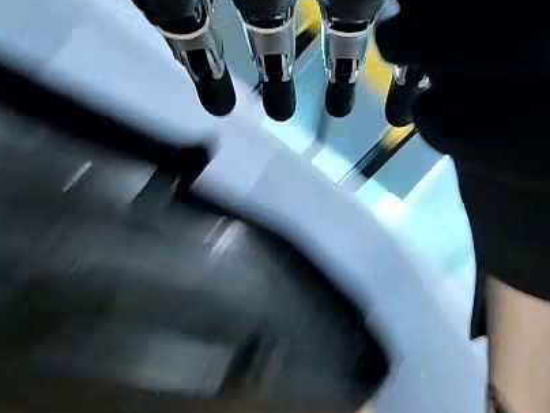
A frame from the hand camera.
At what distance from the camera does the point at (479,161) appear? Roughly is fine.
6 centimeters

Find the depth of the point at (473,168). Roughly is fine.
7 centimeters

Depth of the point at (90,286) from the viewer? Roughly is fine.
23 centimeters

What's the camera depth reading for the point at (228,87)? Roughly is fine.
17 centimeters

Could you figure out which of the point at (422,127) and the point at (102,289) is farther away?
the point at (102,289)

